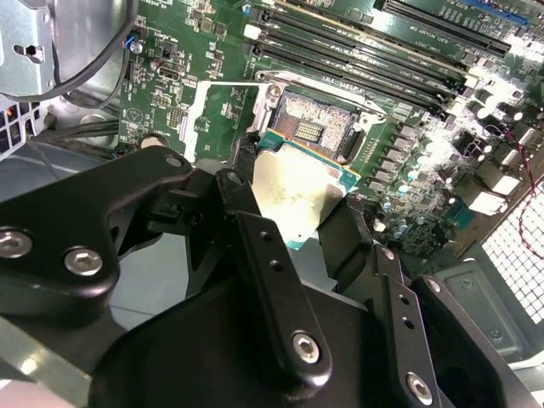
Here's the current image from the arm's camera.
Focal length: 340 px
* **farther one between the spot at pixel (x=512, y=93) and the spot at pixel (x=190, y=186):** The spot at pixel (x=512, y=93).
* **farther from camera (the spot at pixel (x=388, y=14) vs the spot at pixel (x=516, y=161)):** The spot at pixel (x=516, y=161).
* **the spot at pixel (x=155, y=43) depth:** 23 cm.
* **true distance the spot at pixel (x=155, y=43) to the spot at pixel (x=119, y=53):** 3 cm.
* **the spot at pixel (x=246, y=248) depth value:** 8 cm.
